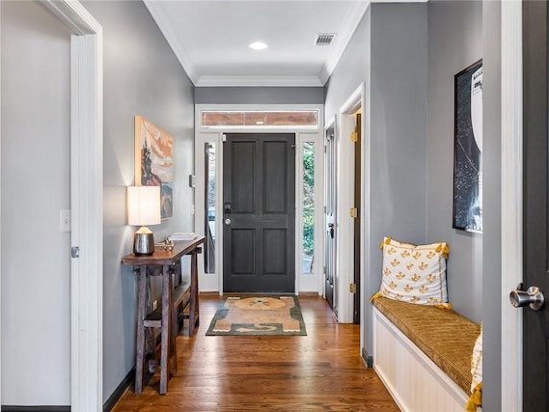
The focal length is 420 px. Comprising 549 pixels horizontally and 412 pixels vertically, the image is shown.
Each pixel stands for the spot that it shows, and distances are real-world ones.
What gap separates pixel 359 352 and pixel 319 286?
208cm

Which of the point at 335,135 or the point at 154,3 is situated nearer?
the point at 154,3

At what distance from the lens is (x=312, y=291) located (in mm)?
5408

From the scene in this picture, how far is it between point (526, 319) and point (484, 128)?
2.12 ft

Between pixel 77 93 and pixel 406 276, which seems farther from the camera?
pixel 406 276

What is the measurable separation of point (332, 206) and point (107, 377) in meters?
2.96

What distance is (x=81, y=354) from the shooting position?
2134 millimetres

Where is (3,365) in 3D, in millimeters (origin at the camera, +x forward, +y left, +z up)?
(2235, 1458, -856)

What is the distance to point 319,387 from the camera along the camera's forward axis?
2.69 m

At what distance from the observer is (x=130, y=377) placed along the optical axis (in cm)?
268

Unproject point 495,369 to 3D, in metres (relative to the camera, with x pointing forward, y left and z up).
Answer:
(1.39, -0.71, -0.53)

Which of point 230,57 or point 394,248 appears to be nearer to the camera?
point 394,248

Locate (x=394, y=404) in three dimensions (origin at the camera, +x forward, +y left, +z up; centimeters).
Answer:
(246, -69, -114)

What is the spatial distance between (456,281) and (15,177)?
2.63m

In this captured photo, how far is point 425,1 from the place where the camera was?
2991 millimetres

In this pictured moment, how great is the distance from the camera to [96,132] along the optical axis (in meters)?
2.13

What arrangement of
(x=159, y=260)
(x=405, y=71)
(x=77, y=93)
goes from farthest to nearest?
1. (x=405, y=71)
2. (x=159, y=260)
3. (x=77, y=93)

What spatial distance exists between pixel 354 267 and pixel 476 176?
6.46 feet

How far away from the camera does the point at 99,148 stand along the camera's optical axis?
2164 millimetres

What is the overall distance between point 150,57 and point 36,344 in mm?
2131

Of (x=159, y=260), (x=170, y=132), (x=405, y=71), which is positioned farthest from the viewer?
(x=170, y=132)

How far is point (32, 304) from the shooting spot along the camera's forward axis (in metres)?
2.25

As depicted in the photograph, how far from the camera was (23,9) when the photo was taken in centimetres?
218
